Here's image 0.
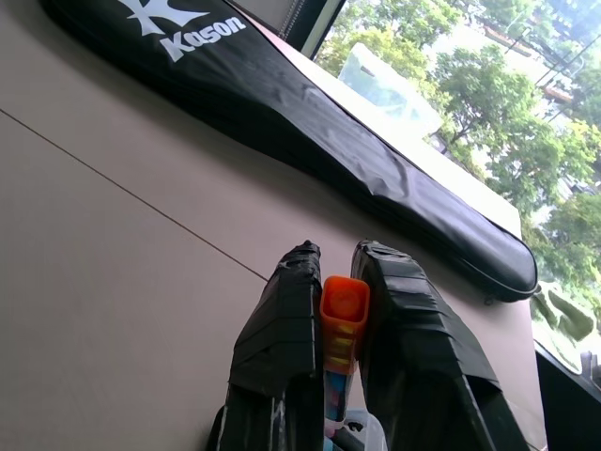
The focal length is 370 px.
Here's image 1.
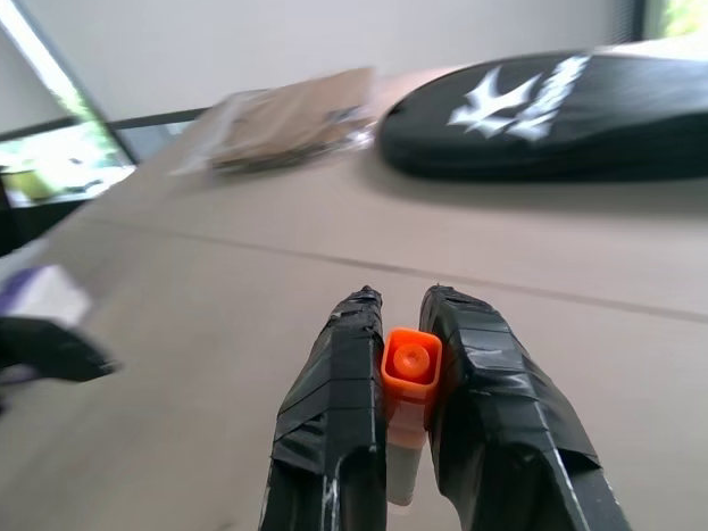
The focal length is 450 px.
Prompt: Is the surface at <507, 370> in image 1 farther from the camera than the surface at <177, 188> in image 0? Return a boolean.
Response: False

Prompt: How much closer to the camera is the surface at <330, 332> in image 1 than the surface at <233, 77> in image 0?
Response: 27.0 cm

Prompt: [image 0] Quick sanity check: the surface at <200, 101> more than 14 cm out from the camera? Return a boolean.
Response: True

